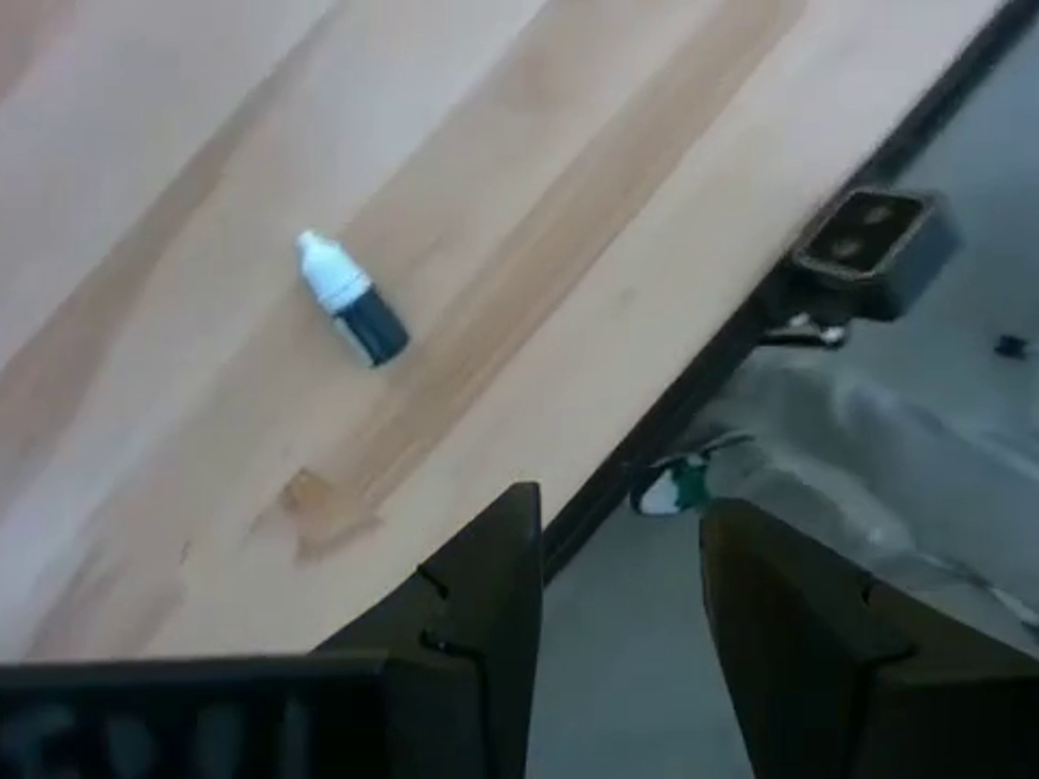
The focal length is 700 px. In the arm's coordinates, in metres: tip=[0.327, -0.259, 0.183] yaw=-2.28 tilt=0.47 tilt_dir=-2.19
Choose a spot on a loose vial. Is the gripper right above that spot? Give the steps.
Loose vial: pixel (353, 304)
Going straight down, the gripper lands at: (398, 332)
Offset right in the picture ~ -0.014 m
Offset up in the picture ~ 0.010 m
Picture right, in the arm's axes = (cos(yaw), sin(yaw)) = (cos(-2.28), sin(-2.28)) = (-0.651, -0.759)
Picture up, in the arm's axes = (-sin(yaw), cos(yaw)) = (0.759, -0.651)
Move = offset right * picture right + offset up * picture up = -0.014 * (-0.651, -0.759) + 0.010 * (0.759, -0.651) = (0.017, 0.004) m
Goal = tip + move = (0.327, -0.259) + (0.017, 0.004) = (0.344, -0.255) m
Distance to move = sqrt(0.017**2 + 0.004**2) = 0.017 m
Lined up (within 0.02 m)? 0.017 < 0.02, so yes
